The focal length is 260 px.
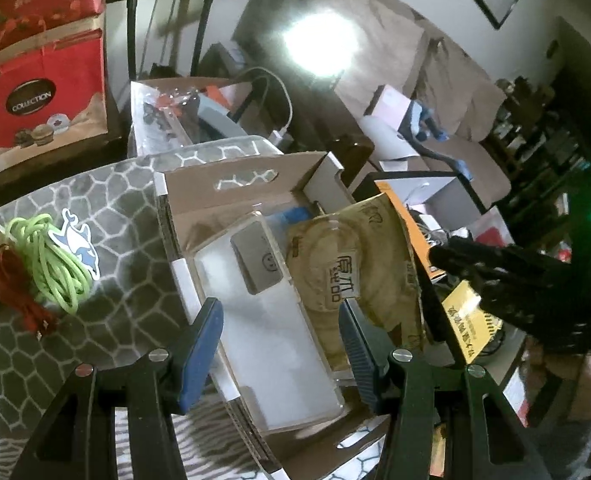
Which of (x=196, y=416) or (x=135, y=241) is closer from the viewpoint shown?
(x=196, y=416)

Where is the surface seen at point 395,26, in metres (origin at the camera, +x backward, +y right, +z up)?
(-0.711, 0.398, 0.810)

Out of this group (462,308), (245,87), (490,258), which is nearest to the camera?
(490,258)

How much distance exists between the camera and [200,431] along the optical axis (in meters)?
0.156

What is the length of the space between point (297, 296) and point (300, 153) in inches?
5.88

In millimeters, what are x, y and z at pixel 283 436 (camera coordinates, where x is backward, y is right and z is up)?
(-175, -8, -163)

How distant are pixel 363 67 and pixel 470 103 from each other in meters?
0.995

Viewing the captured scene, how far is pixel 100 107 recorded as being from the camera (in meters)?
0.398

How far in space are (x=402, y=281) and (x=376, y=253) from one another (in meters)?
0.027

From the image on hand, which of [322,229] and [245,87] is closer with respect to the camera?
[322,229]

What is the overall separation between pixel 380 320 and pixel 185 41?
106.9 centimetres

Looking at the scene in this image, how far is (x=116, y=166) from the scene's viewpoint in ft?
0.774

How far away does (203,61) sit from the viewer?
2.779ft

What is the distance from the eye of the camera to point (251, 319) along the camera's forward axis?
179mm

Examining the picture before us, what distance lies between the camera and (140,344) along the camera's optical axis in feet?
0.568

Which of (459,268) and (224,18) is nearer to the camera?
(459,268)

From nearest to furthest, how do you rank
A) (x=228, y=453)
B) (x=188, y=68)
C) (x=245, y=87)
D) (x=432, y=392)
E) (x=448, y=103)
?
(x=432, y=392) < (x=228, y=453) < (x=245, y=87) < (x=188, y=68) < (x=448, y=103)

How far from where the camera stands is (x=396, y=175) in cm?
34.5

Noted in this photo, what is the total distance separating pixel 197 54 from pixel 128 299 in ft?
2.899

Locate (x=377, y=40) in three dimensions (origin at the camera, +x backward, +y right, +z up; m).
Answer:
(-0.710, 0.303, 0.701)

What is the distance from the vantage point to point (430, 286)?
0.820 ft

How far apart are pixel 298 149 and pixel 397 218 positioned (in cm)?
41.3

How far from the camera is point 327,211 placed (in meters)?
0.295
